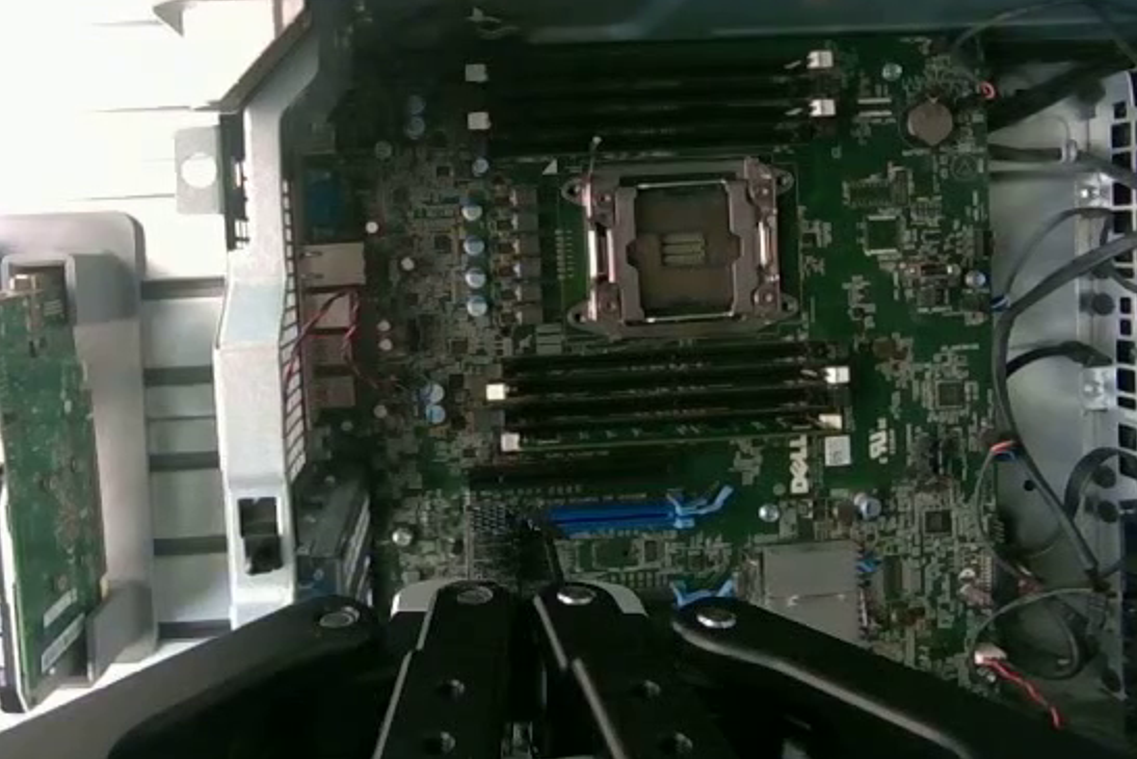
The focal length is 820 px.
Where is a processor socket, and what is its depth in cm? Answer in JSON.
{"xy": [684, 231], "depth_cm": 36.0}
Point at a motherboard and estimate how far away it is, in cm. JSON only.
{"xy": [647, 304], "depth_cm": 36.0}
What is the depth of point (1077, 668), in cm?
36.0
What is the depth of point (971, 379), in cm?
36.9
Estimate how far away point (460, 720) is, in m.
0.078
